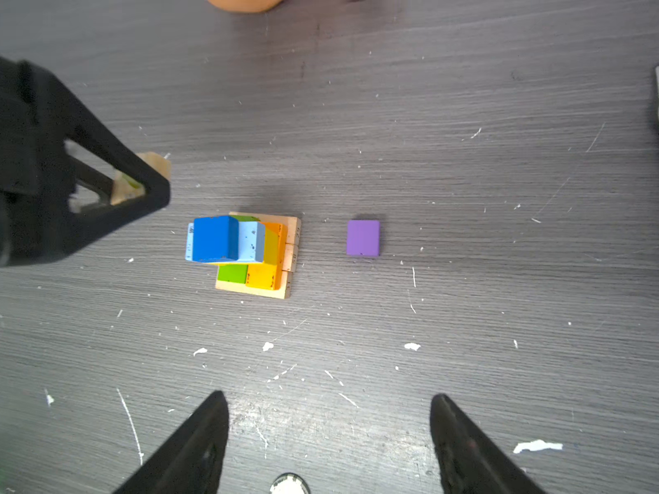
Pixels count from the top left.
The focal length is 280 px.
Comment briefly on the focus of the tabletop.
Mostly sharp and clear

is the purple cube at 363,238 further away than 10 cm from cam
yep

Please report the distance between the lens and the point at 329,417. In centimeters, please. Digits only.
25

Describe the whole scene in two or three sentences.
A dark, scratched surface with a wood-grain look holds a small stack of colourful blocks, with a single purple block lying apart from it. Black gripper fingers reach in from the bottom edge, and another black gripper-like part enters from the left. Part of a rounded orange object shows at the top edge.

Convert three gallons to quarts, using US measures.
Three US gallons equal 12 quarts.

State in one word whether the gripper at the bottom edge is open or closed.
Open

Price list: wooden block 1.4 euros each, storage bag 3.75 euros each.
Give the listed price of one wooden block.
1.4 euros each

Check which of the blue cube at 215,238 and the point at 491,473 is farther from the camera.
blue cube at 215,238

